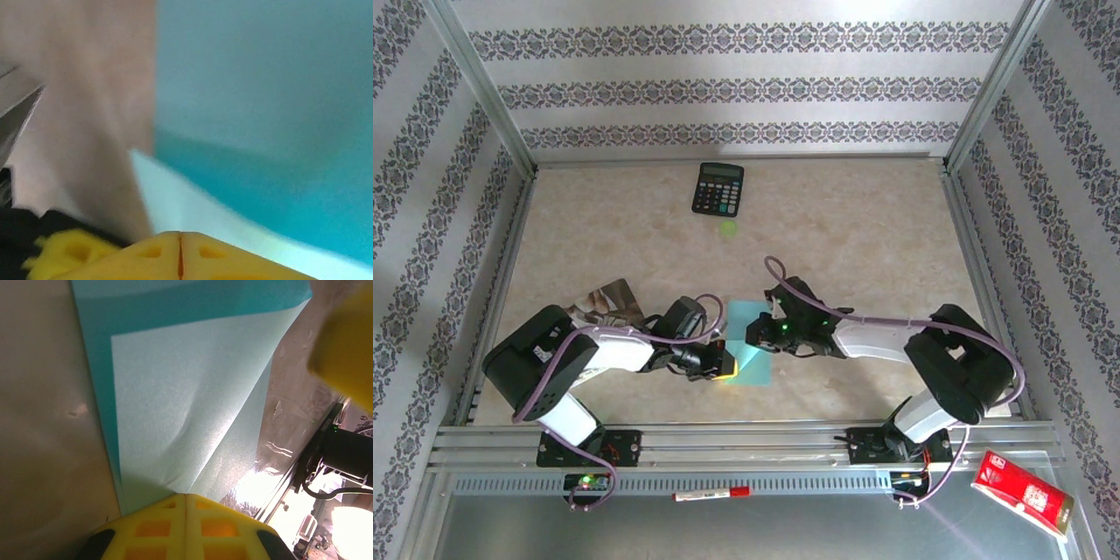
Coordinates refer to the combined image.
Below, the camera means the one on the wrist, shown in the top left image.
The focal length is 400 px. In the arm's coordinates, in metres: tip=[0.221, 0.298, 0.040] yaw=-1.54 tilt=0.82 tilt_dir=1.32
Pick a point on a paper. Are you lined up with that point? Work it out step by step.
Paper: at (330, 38)
Where the gripper would land, going straight down: (258, 205)
Error right in the image ≈ 0.017 m
Error up in the image ≈ 0.049 m
Image right, in the arm's axes = (cos(yaw), sin(yaw)) = (cos(-1.54), sin(-1.54)) = (0.031, -1.000)
Image up, in the arm's axes = (-sin(yaw), cos(yaw)) = (1.000, 0.031)
Move = error right × image right + error up × image up = 0.017 × (0.031, -1.000) + 0.049 × (1.000, 0.031) = (0.050, -0.015) m
Goal = tip + move = (0.221, 0.298) + (0.050, -0.015) = (0.271, 0.283) m
Length of the move = √(0.050² + (-0.015)²) = 0.052 m
Lined up (within 0.02 m)? 0.052 ≥ 0.02, so no
